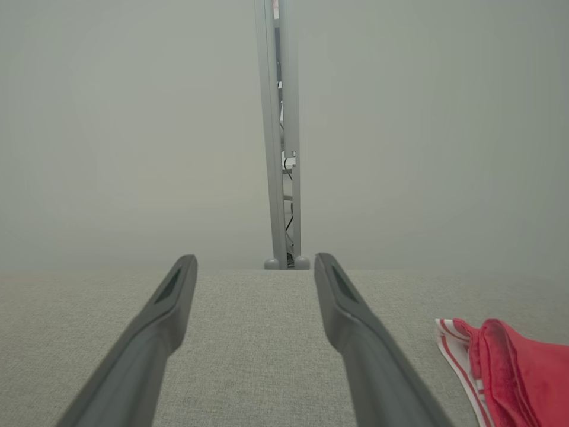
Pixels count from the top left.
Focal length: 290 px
From this vantage point, how far off is the striped garment at x=542, y=370, in inches? Number only.
8.3
What's the z-distance of pixel x=273, y=358 from the camera, in inches? Number only.
10.5
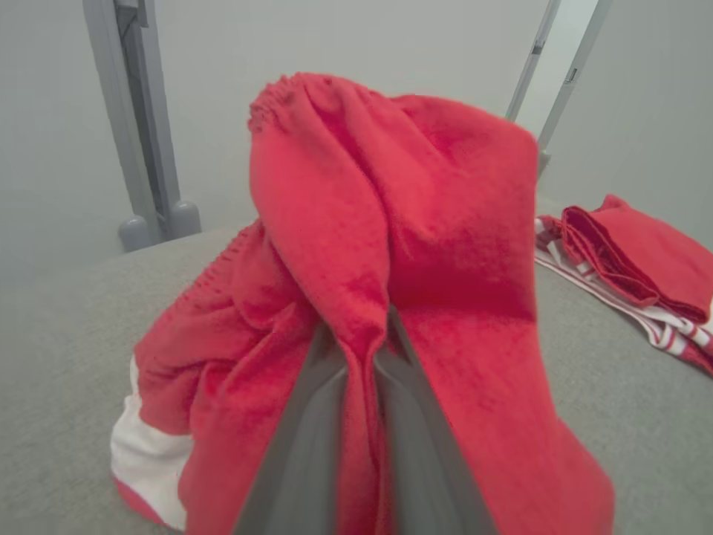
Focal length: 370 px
From this vantage point, how far off is the metal post at x=142, y=119, in inches? Number only.
18.0
What's the z-distance of the red cloth at x=427, y=209 from the camera, in inches? Number only.
4.0
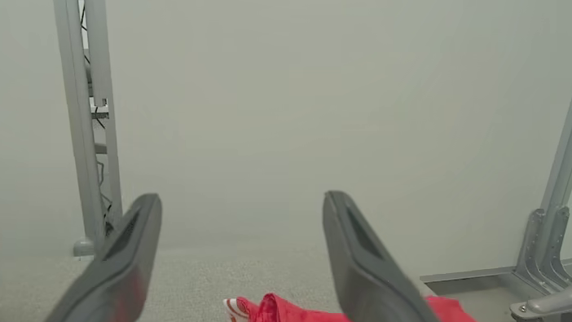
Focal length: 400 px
From this vantage point, how far off is pixel x=1, y=273, in inches? Number only.
15.5
What's the z-distance of pixel x=173, y=123 from the camera, in inches? Number only.
27.5
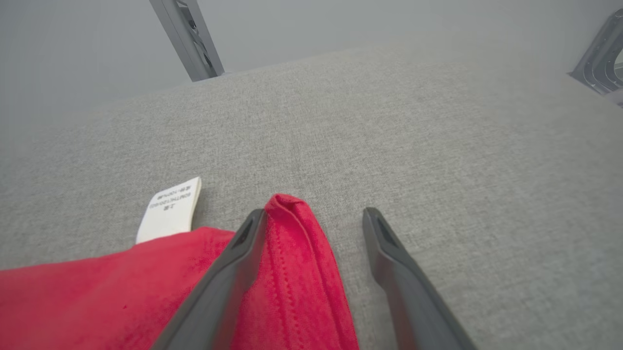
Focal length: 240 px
From this vantage point, how far off is pixel x=535, y=305, in inches? Number only.
3.0
What's the z-distance of the white care label at x=170, y=209 from the camera, in inches? Number only.
4.2
